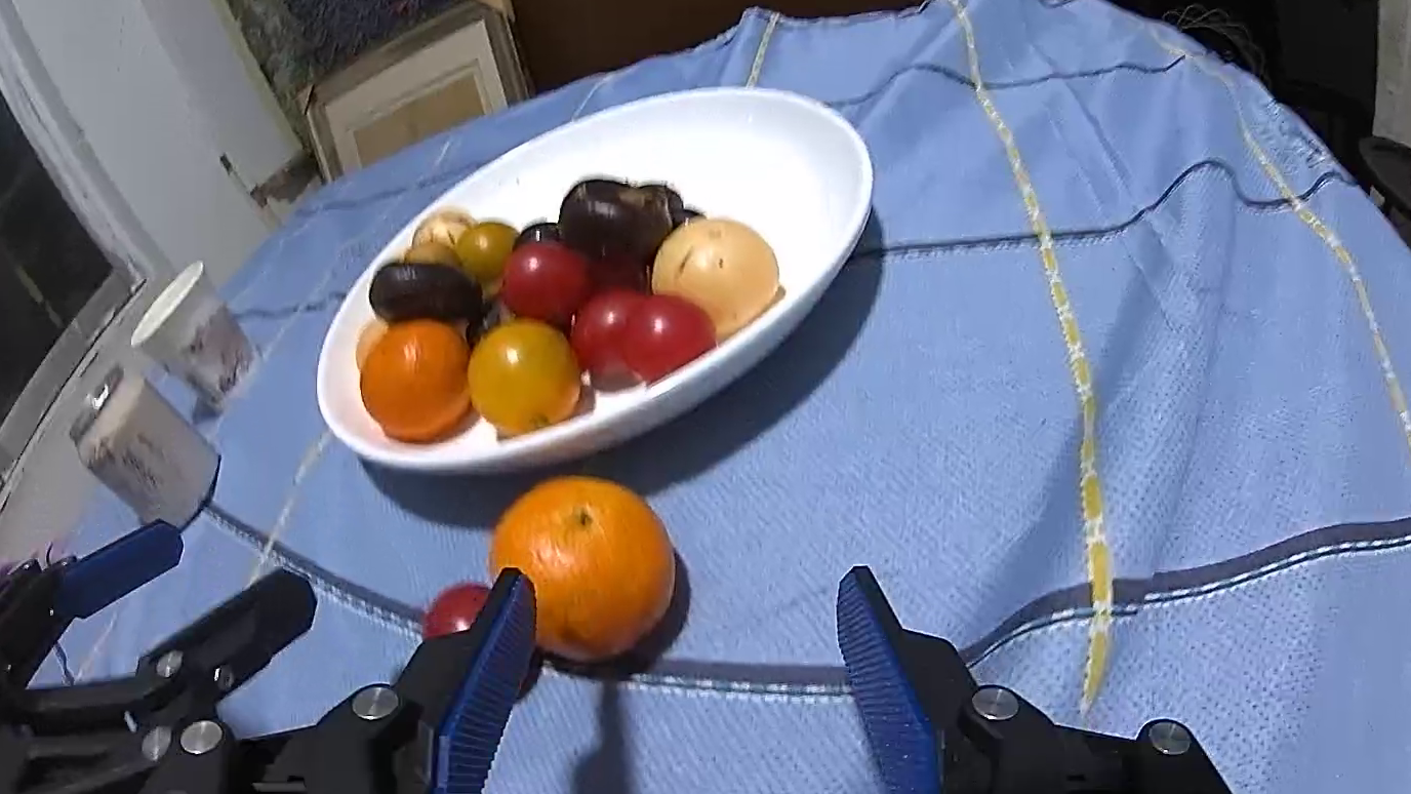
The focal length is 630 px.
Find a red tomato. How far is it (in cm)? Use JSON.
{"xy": [664, 334], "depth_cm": 18.0}
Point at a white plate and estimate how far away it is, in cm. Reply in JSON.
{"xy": [773, 163], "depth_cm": 27.8}
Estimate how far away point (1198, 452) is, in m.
0.14
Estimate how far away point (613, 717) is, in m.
0.15
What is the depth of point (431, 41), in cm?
110.5
